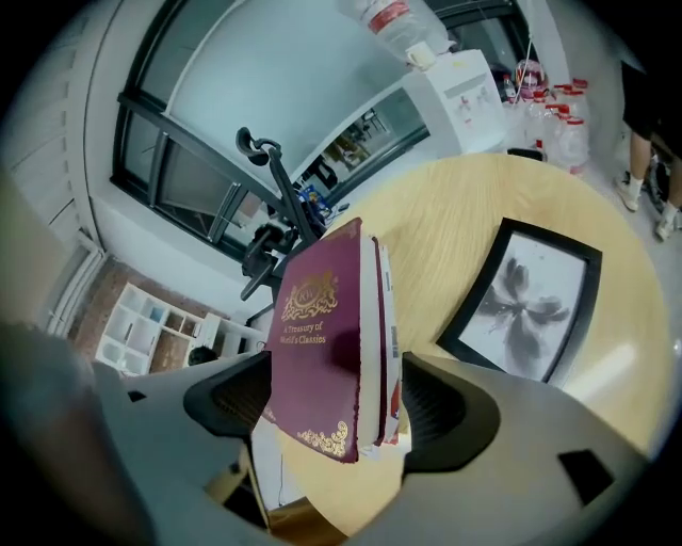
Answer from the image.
The range offset of the point at (403, 193) beyond the point at (434, 308) is 4.4 inches.
From the lens, the point at (208, 185) is about 45.3 inches away.
Seen from the camera, the point at (320, 201) lies at a depth of 44.5 inches.
The point at (410, 205) appears at a camera distance of 9.6 inches.
The segment joining the point at (434, 308) and the point at (434, 234) has a length of 4.0 inches.
The distance between the lens and the point at (285, 215) is 49.5 inches.
The distance from the camera to the point at (434, 234) is 7.6 inches.
